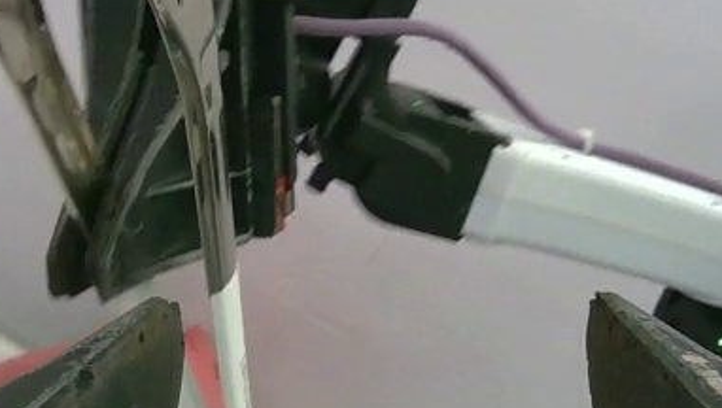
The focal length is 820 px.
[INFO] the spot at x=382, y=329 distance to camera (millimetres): 824
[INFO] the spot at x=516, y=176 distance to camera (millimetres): 387
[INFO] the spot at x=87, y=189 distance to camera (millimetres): 223
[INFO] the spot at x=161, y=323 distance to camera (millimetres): 135
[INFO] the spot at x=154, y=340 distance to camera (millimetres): 131
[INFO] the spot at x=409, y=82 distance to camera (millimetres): 758
